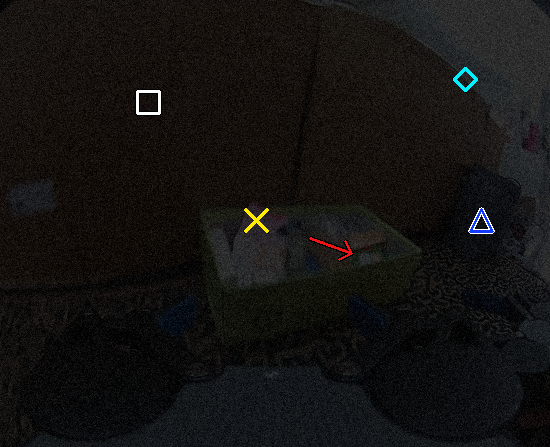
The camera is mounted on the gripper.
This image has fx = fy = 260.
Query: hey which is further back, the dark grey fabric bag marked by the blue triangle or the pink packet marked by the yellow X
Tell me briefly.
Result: It would be the dark grey fabric bag.
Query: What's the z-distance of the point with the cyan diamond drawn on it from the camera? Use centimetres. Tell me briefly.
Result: Roughly 43.9 centimeters from the viewpoint.
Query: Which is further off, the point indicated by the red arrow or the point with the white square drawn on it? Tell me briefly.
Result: The point indicated by the red arrow is farther.
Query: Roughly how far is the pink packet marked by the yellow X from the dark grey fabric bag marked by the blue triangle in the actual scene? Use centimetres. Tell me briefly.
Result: Around 58.7 centimeters, point to point.
